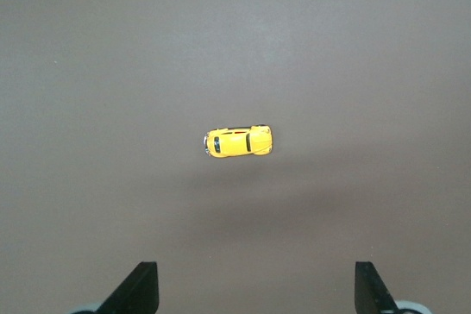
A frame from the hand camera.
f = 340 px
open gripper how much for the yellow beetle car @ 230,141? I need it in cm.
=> 4.5
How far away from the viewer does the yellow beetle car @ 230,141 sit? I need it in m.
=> 0.531
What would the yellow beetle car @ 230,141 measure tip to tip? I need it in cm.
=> 11.1
